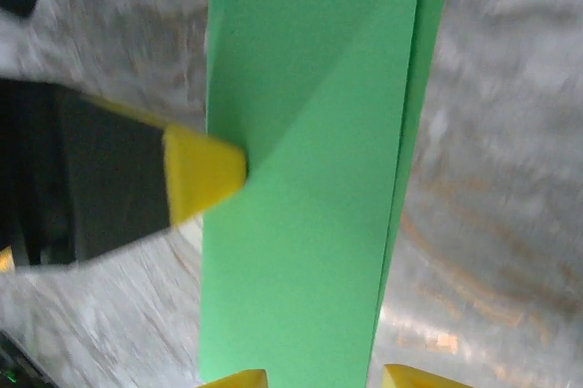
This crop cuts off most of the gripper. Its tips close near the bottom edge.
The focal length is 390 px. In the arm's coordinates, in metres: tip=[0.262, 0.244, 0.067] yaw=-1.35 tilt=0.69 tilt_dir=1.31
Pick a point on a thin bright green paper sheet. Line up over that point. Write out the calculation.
Thin bright green paper sheet: at (317, 81)
Spot straight below the gripper: (413, 322)
Offset right in the picture ~ -0.034 m
Offset up in the picture ~ 0.085 m
Picture right, in the arm's axes = (cos(yaw), sin(yaw)) = (cos(-1.35), sin(-1.35)) = (0.219, -0.976)
Picture up, in the arm's axes = (-sin(yaw), cos(yaw)) = (0.976, 0.219)
Move = offset right * picture right + offset up * picture up = -0.034 * (0.219, -0.976) + 0.085 * (0.976, 0.219) = (0.076, 0.052) m
Goal = tip + move = (0.262, 0.244) + (0.076, 0.052) = (0.338, 0.296) m
Length of the move = sqrt(0.076**2 + 0.052**2) = 0.092 m
Lined up already (within 0.02 m)? 0.092 >= 0.02, so no
